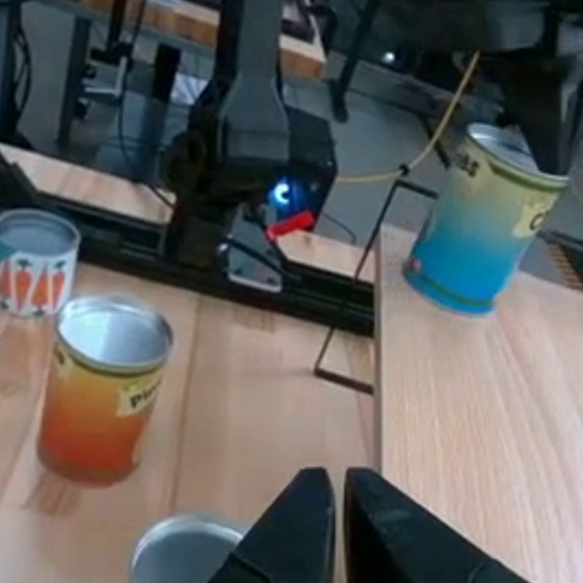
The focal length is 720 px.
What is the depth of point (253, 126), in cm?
55.6
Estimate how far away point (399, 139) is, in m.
4.069
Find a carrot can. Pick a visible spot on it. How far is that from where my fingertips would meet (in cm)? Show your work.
Where the fingertips would meet: at (350, 512), depth ≈ 10.9 cm
Carrot can: at (115, 336), depth ≈ 40.4 cm
Forward = object depth - fingertip depth = 40.4 - 10.9 = 29.5 cm
Right of the fingertips ≈ -10.5 cm
Down from the fingertips ≈ -4.9 cm
Straight-line distance = √(forward² + right² + down²) = √(29.5² + (-10.5)² + (-4.9)²) = 31.7 cm
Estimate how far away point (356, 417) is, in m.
0.583
